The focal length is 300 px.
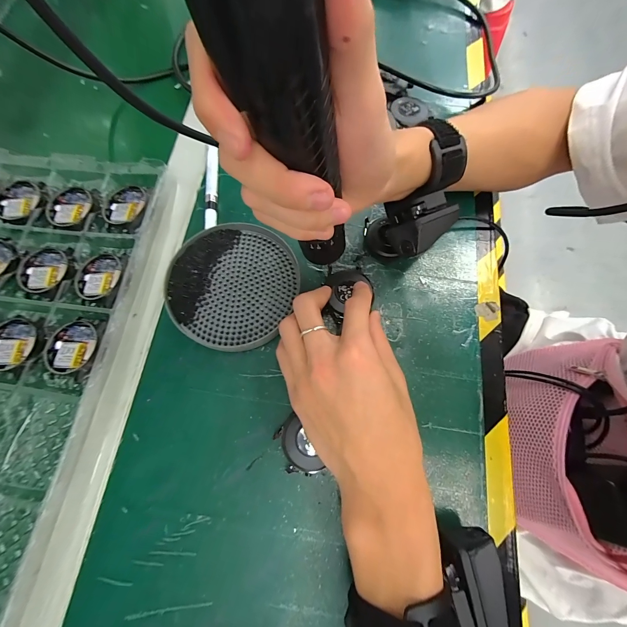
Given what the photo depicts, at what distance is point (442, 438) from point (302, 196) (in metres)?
0.208

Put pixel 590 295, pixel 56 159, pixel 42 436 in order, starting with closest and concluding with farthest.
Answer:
1. pixel 42 436
2. pixel 56 159
3. pixel 590 295

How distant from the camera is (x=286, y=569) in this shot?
0.206m

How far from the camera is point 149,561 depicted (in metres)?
0.207

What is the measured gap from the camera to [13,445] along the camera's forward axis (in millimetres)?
229

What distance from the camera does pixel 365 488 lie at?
177 mm

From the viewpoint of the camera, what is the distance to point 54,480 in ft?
0.715

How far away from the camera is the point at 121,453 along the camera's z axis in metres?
0.228

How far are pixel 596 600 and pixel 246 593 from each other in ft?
1.304

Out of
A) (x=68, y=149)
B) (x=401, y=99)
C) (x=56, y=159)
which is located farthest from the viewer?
(x=68, y=149)

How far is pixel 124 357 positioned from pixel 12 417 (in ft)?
0.314

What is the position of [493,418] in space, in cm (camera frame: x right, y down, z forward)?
(14.5, 8.5, 23.9)

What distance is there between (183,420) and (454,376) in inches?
8.85

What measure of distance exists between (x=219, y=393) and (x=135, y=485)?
8.7 centimetres

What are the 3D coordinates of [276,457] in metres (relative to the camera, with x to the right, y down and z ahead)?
(-0.028, 0.111, 0.229)

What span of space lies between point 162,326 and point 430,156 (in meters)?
0.249

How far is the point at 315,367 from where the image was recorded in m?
0.188

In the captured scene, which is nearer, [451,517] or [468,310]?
[451,517]

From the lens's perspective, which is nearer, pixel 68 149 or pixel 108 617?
pixel 108 617

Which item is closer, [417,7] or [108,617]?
[108,617]

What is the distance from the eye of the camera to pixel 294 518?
8.48 inches

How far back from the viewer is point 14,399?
245mm

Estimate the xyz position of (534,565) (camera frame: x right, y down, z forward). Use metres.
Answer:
(0.266, 0.302, 0.358)
